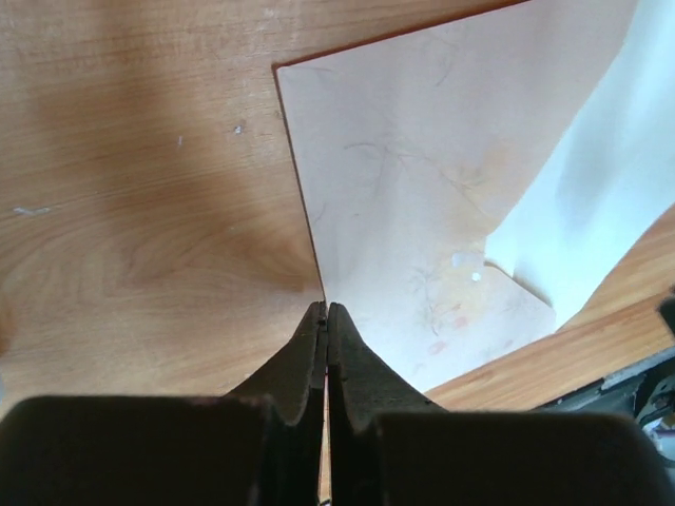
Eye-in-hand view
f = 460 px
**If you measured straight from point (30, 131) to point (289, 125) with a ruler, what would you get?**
Around 5.9 centimetres.

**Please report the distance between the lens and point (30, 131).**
9.7 centimetres, roughly.

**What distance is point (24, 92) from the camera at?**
Somewhere near 9.2 centimetres.

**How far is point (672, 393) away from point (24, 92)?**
Approximately 43.6 centimetres.

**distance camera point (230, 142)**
Somewhere near 11.6 centimetres.

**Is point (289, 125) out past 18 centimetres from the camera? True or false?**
false

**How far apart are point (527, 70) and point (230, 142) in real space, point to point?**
Somewhere around 9.2 centimetres.

